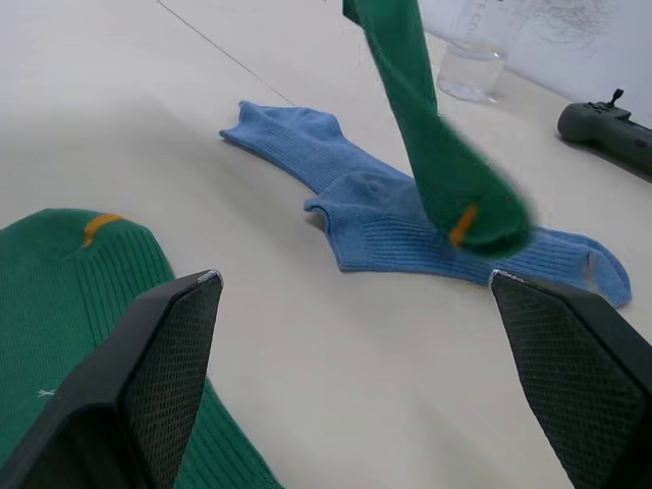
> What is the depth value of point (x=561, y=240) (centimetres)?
28.4 centimetres.
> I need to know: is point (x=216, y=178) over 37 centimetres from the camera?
No.
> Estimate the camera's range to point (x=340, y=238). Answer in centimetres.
25.2 centimetres.
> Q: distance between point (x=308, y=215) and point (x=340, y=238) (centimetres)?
3.4 centimetres.
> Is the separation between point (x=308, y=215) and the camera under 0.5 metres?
Yes.
